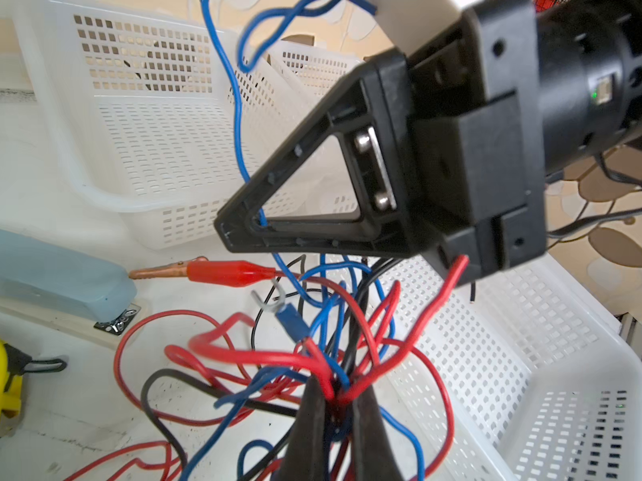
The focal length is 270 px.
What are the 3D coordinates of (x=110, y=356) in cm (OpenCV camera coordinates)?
(-17.1, 8.9, 23.2)

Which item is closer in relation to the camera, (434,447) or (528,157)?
(528,157)

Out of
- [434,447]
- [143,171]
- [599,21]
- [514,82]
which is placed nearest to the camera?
[514,82]

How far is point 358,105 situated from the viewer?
0.282 ft

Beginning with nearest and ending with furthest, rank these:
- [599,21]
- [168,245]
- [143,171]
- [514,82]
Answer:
1. [514,82]
2. [599,21]
3. [168,245]
4. [143,171]

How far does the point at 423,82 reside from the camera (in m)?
0.083

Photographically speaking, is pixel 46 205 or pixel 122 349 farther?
pixel 46 205

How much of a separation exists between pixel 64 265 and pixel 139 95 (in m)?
0.338

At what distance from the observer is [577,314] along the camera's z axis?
30.6 cm

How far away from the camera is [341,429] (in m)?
0.081

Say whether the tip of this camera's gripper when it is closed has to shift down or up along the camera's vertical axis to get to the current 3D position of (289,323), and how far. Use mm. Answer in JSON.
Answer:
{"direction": "up", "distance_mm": 25}

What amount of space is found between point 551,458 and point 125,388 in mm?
381

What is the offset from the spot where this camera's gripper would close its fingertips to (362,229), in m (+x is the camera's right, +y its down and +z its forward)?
(0.011, -0.055, 0.015)

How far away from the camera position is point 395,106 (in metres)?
0.082

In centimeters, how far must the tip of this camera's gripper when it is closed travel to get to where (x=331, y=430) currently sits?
1.7

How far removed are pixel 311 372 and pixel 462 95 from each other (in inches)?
3.47

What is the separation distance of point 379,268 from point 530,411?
13.37 inches

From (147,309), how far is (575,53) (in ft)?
1.057

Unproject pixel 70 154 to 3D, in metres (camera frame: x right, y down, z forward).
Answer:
(-0.185, -0.060, 0.213)

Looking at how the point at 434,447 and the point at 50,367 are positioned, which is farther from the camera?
the point at 434,447

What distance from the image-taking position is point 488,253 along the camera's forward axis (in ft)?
0.251

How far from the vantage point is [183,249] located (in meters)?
0.311

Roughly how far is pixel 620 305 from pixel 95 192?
0.884 meters

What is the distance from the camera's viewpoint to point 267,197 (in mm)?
106

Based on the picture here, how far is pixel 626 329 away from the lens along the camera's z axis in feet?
1.610

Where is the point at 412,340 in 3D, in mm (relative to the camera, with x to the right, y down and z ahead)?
(30, 30, 85)

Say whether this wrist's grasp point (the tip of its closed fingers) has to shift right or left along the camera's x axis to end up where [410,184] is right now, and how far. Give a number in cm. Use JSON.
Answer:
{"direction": "right", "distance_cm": 2.5}
